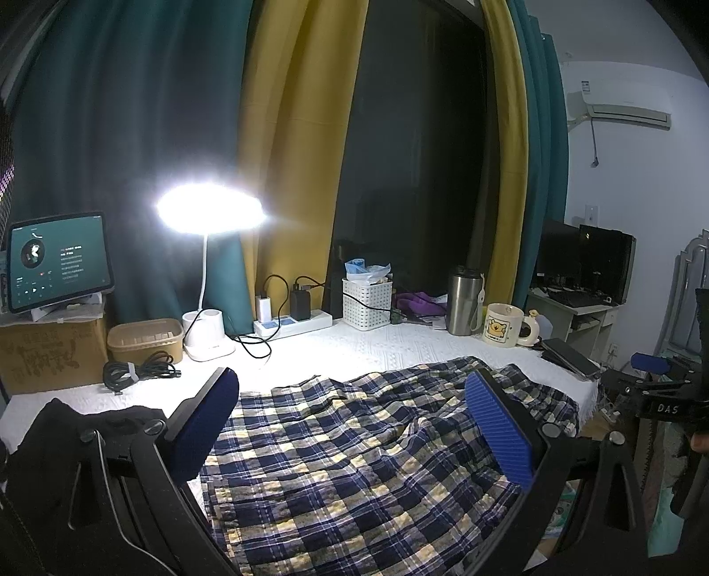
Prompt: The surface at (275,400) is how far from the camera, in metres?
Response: 0.371 m, roughly.

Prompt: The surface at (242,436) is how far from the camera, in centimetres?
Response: The depth is 28.9 cm.

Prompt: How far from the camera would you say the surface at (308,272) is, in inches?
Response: The surface at (308,272) sits about 25.6 in away.

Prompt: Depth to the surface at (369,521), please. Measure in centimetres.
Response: That's 17.1 cm.

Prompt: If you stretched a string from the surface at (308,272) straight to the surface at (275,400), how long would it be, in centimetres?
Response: Around 34.9 cm, point to point.

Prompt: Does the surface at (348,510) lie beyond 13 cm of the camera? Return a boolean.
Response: True

